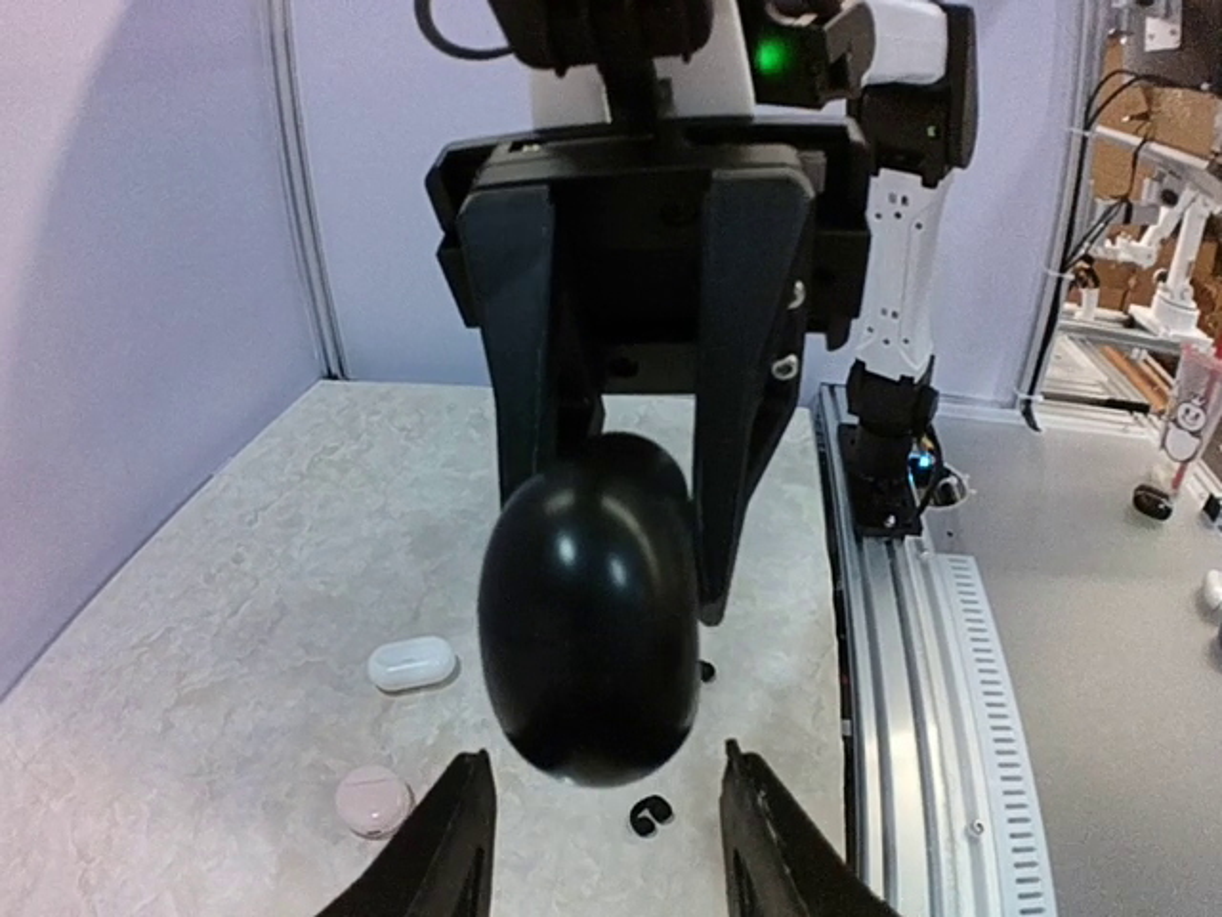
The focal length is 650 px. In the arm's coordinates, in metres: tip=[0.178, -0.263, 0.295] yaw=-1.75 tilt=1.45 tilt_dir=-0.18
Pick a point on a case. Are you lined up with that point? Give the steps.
Case: at (587, 608)
Where the gripper would land if lowered vertically: (607, 786)
Error right in the picture ≈ -0.002 m
Error up in the picture ≈ -0.008 m (measured in the arm's xy plane; from this camera angle, the point appears above the landing spot)
Picture right, in the arm's axes = (cos(yaw), sin(yaw)) = (cos(-1.75), sin(-1.75)) = (-0.178, -0.984)
Picture up, in the arm's axes = (-sin(yaw), cos(yaw)) = (0.984, -0.178)
Move = error right × picture right + error up × picture up = -0.002 × (-0.178, -0.984) + (-0.008) × (0.984, -0.178) = (-0.008, 0.003) m
Target = tip + move = (0.178, -0.263) + (-0.008, 0.003) = (0.170, -0.260) m
Distance to move = √((-0.008)² + 0.003²) = 0.009 m
Lined up (within 0.02 m)? 0.009 < 0.02, so yes
